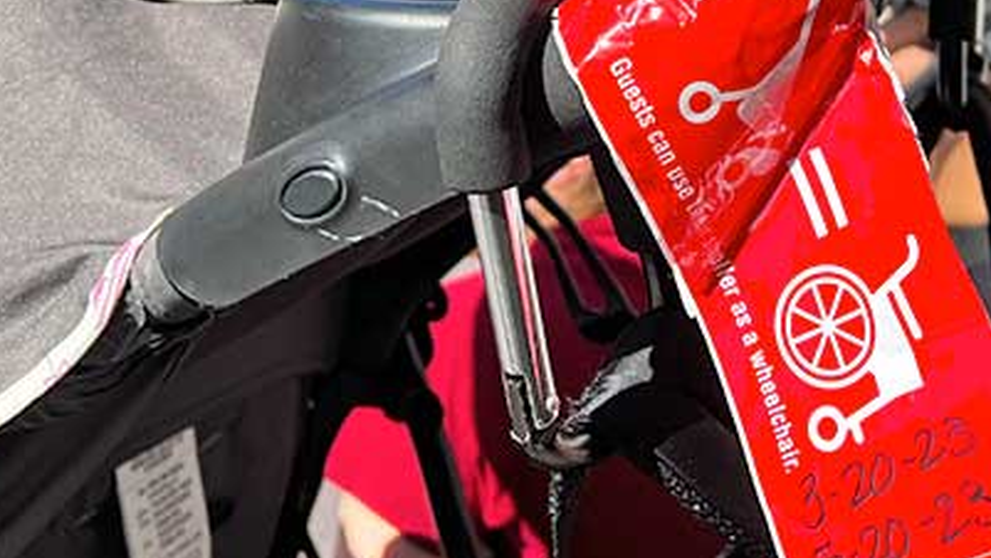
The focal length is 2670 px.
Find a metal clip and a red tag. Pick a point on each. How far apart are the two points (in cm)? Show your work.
Metal clip: pixel (520, 329), depth ≈ 79.6 cm
Red tag: pixel (816, 270), depth ≈ 75.6 cm
Difference across the image ≈ 8.7 cm
Depth difference = 79.6 - 75.6 = 4.0 cm
Total distance = sqrt(difference across the image^2 + depth difference^2) = sqrt(8.7^2 + 4.0^2) = 9.6 cm
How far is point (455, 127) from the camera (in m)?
0.740
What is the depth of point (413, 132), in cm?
76.6
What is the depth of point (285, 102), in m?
0.841
